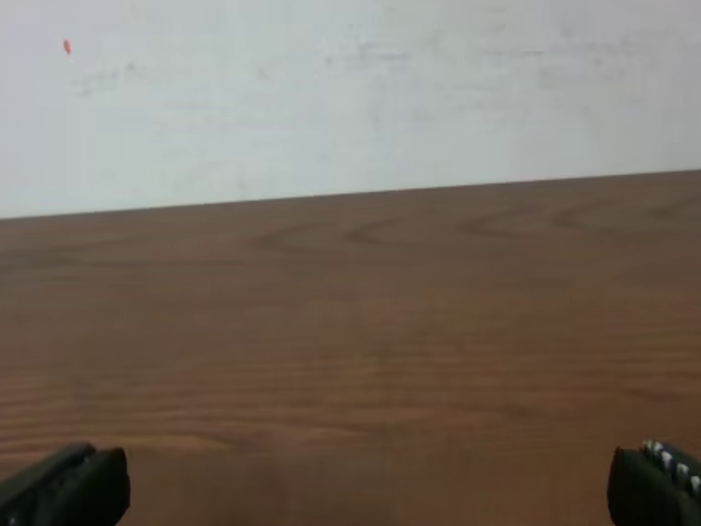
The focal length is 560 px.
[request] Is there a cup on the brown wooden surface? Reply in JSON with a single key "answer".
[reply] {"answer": "no"}
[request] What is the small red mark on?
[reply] the white surface
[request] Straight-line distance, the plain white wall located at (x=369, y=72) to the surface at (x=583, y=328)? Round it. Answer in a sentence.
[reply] A straight line from the plain white wall located at (x=369, y=72) to the surface at (x=583, y=328) would be 13in long.
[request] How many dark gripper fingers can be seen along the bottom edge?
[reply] two
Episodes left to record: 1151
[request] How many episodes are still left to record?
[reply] There are 1151 episodes left to record.
